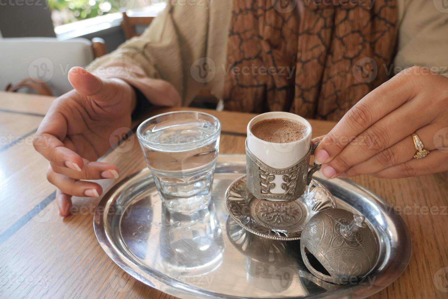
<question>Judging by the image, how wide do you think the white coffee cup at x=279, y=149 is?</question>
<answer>6.7 cm</answer>
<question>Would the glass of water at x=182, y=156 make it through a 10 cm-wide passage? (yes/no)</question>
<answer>yes</answer>
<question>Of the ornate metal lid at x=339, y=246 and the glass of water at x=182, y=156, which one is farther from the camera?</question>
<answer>the glass of water</answer>
